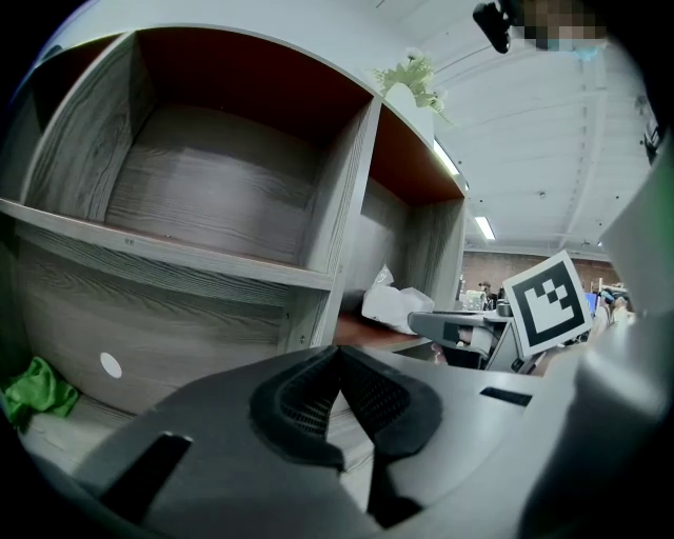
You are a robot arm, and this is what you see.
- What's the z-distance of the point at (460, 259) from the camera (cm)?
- 25 cm.
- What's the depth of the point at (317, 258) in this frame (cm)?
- 15 cm.
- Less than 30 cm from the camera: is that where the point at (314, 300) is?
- Yes.
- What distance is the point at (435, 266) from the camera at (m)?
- 0.29 m.
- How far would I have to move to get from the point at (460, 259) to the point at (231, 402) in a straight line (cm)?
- 35 cm.
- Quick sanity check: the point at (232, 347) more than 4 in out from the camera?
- Yes.
